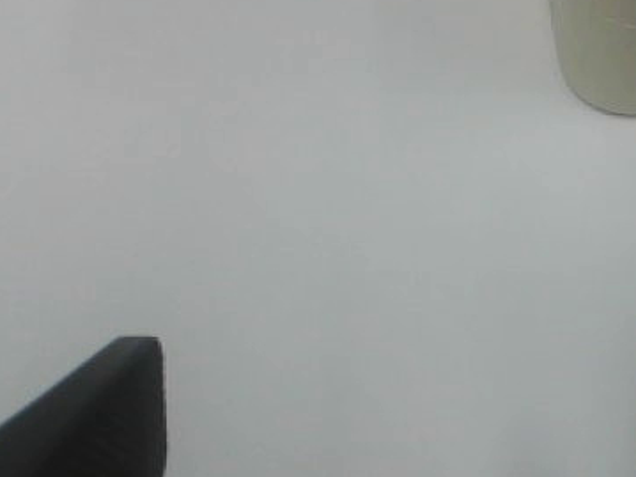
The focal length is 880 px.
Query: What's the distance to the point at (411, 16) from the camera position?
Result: 43.6 centimeters
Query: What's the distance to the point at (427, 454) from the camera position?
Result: 32.9 centimeters
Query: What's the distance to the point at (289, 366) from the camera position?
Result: 35.3 centimeters
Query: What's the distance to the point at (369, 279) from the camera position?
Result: 36.7 centimeters
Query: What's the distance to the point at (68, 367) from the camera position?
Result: 36.4 centimeters
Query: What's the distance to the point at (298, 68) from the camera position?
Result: 42.7 centimeters
